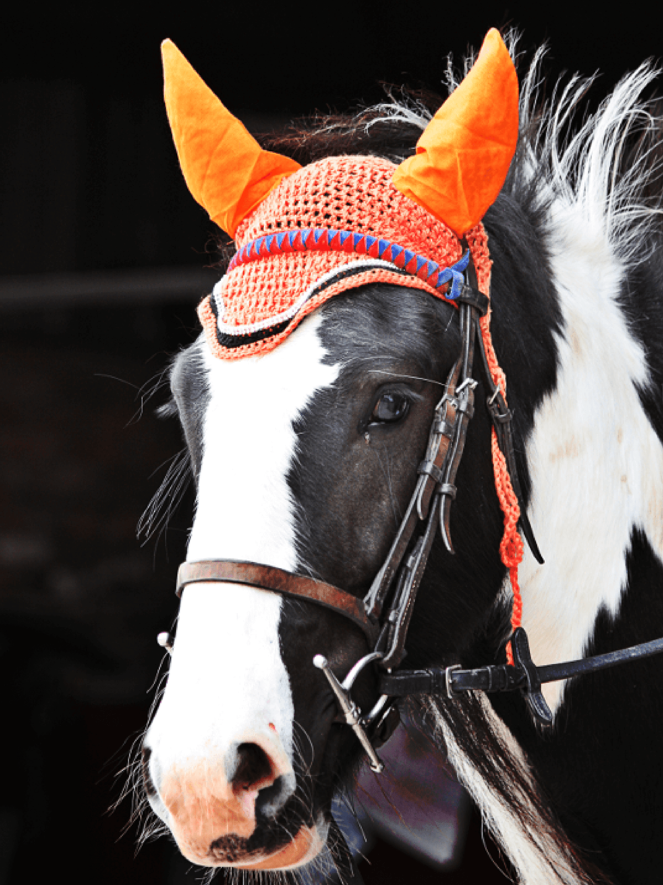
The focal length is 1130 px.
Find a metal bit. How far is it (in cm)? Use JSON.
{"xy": [350, 713], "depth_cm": 85.1}
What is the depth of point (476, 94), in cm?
91.7
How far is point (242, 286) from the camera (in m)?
0.95
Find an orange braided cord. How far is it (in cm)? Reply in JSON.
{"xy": [498, 458], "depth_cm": 94.8}
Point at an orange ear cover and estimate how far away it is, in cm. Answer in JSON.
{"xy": [468, 143], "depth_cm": 92.2}
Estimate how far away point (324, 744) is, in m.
0.85
